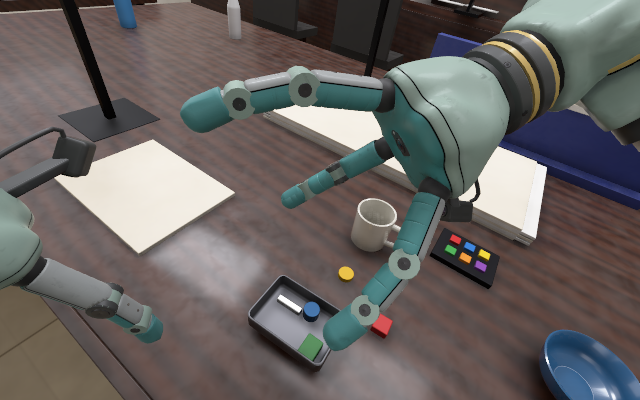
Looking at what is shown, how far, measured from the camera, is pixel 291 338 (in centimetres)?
44.2

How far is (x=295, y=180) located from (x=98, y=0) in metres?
2.013

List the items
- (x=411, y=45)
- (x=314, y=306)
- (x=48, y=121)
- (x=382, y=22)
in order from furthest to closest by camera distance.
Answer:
(x=411, y=45) → (x=382, y=22) → (x=48, y=121) → (x=314, y=306)

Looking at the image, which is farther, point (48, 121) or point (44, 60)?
point (44, 60)

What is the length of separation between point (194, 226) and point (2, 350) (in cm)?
110.9

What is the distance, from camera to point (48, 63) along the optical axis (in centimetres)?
101.9

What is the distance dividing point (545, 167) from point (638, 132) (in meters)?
0.841

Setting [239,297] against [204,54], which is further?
[204,54]

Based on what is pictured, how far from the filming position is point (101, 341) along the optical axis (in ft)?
1.331

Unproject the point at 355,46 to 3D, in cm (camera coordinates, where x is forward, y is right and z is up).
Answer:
(208.5, 25.2, 108.8)

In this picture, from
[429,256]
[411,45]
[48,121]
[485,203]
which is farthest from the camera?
[411,45]

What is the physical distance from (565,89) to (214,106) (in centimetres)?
20.1

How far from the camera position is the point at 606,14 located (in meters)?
0.156

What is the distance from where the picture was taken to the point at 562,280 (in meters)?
0.598

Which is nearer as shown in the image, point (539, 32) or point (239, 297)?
point (539, 32)

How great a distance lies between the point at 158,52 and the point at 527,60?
1.427m

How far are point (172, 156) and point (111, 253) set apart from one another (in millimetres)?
284

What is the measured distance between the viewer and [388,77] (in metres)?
0.171

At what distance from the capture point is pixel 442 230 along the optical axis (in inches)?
26.00

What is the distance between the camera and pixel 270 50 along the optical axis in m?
1.435

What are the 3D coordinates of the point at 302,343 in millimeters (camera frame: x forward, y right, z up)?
(422, -25, -206)

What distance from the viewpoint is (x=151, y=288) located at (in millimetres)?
474

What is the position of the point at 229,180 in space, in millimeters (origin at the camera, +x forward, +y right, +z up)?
(691, -213, 46)
